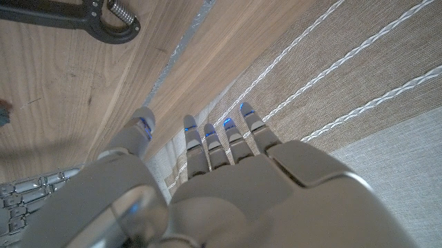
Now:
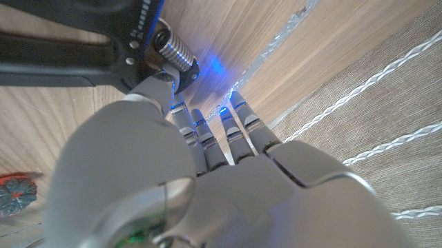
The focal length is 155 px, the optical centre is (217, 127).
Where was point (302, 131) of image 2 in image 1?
[239, 101]
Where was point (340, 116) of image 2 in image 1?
[261, 86]
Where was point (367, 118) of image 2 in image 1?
[274, 87]
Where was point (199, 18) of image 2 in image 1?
out of view
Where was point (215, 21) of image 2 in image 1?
out of view
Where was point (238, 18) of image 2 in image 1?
out of view
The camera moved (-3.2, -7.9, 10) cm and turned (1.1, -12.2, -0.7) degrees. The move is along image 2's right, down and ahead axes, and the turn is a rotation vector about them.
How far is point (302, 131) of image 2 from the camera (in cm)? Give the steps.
Same point in image 1: (239, 101)
Lens distortion: small
With the camera's turn undone = (239, 101) rotated by (-1.1, 12.2, 0.7) degrees = (274, 103)
Parallax in x = 274 - 302 = -28 px
Pixels from centre = 274 - 217 = 57 px
Depth = (focal length * move right - pixels from centre * move ahead) / parallax = (155 * (-3.2) - 57 * 10) / (-28) = (-496 - 570) / (-28) = -1066 / (-28) = 38.1 cm
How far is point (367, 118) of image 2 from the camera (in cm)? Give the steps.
Same point in image 1: (274, 87)
Lens distortion: small
With the camera's turn undone = (274, 87) rotated by (-1.1, 12.2, 0.7) degrees = (315, 87)
Parallax in x = 315 - 367 = -52 px
Pixels from centre = 315 - 217 = 98 px
Depth = (focal length * move right - pixels from centre * move ahead) / parallax = (155 * (-3.2) - 98 * 10) / (-52) = (-496 - 980) / (-52) = -1476 / (-52) = 28.4 cm
